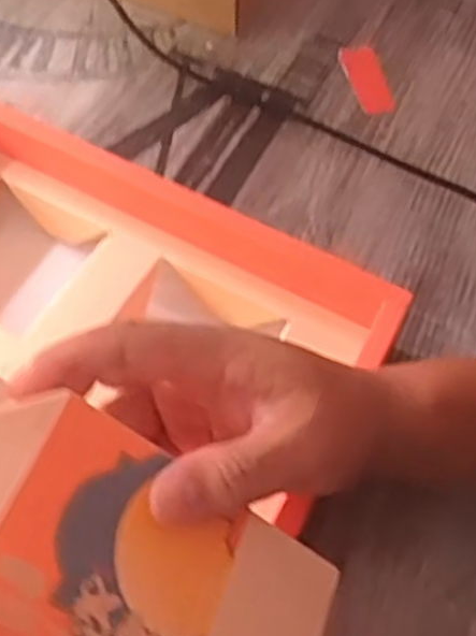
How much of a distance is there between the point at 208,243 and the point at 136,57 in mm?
220

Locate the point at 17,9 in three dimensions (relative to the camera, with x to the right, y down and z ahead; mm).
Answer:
(-181, -254, 625)

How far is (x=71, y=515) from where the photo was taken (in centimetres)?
27.0

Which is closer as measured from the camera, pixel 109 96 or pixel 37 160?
pixel 37 160

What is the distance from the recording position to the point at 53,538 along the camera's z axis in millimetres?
265

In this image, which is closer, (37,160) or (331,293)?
(331,293)

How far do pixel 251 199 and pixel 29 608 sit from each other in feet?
1.09

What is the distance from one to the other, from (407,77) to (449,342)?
22.6 centimetres

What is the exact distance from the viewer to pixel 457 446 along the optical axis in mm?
349

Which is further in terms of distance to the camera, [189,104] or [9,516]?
[189,104]

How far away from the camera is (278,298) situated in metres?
0.46

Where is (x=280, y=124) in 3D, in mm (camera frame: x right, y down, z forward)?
(32, -143, 572)

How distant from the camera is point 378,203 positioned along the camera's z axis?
53.4 centimetres

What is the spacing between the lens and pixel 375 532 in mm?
431

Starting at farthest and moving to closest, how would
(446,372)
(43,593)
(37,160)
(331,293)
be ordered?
(37,160) → (331,293) → (446,372) → (43,593)

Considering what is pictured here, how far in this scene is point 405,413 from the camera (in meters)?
0.34

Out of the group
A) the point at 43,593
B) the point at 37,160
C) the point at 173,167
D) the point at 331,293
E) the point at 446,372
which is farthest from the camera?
the point at 173,167

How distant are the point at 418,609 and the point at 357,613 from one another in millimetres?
31

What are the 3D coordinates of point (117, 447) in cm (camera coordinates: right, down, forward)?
(-4.2, 4.4, 28.4)

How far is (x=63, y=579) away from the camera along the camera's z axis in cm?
26.3

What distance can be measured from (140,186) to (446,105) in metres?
0.26

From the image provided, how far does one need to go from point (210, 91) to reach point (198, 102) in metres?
0.01

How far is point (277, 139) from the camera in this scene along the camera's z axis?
22.33 inches
